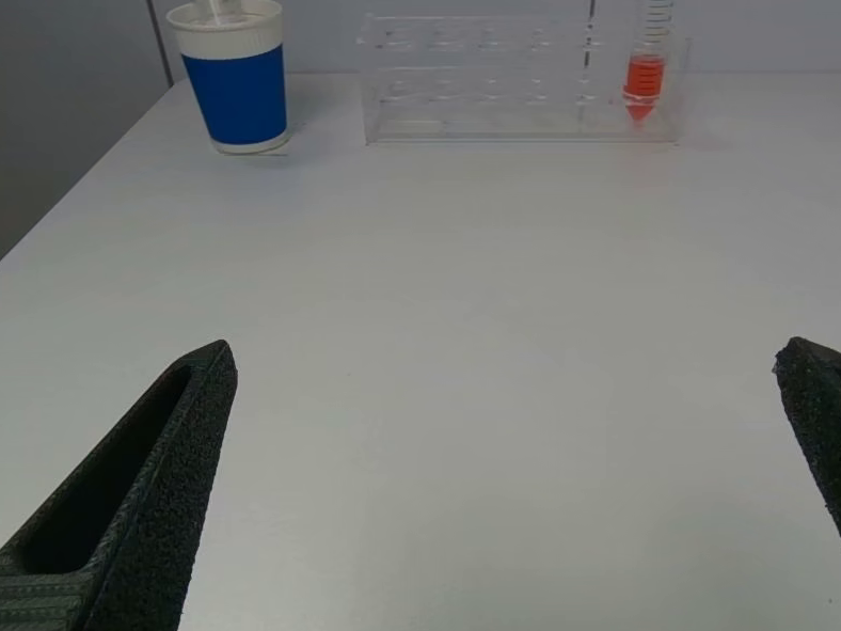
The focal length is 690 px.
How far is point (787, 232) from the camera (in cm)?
41.9
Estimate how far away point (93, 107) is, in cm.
72.0
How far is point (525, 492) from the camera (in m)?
0.266
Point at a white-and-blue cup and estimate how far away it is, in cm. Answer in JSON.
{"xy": [228, 44], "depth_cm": 46.1}
